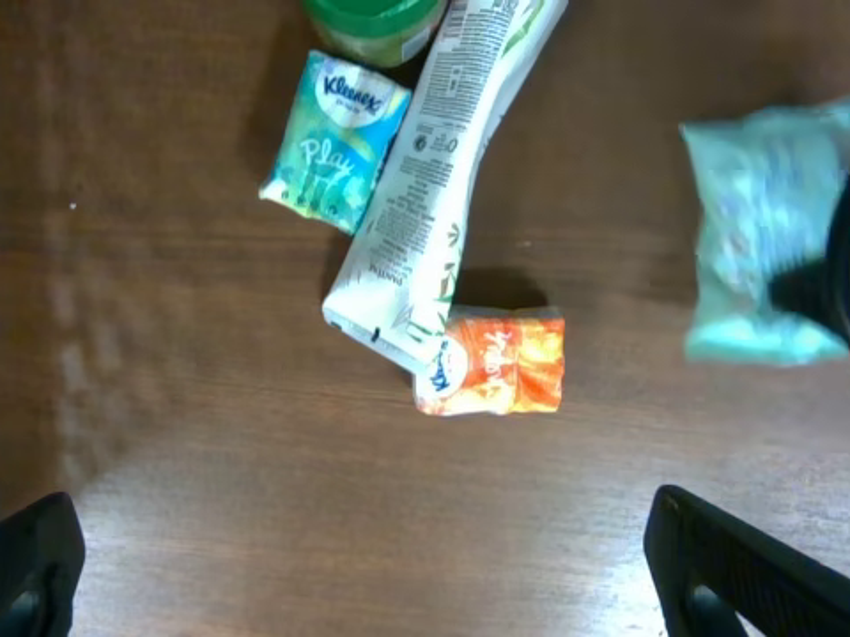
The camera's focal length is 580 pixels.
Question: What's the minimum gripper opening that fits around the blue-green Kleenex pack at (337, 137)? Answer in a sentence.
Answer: I'd say 4.8 centimeters.

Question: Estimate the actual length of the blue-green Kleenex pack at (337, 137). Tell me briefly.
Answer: around 7.5 centimeters

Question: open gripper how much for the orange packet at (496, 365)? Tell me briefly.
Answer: 6.1 centimeters or so.

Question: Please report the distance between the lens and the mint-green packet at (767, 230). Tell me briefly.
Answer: Around 25.3 centimeters.

